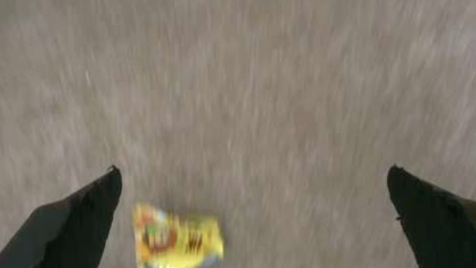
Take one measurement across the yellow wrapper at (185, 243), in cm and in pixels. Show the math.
True span: about 9.3 cm
Edges: (134, 243), (224, 243)
Span in pixels = 224 - 134 = 90 px
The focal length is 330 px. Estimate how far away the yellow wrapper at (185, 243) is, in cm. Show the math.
Depth = focal length * true span / span in pixels = 330 * 9.3 / 90 = 34.1 cm
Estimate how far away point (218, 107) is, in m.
0.38
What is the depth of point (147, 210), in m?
0.34
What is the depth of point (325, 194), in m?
0.33
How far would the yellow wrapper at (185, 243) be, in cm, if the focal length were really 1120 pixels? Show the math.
Depth = focal length * true span / span in pixels = 1120 * 9.3 / 90 = 115.7 cm
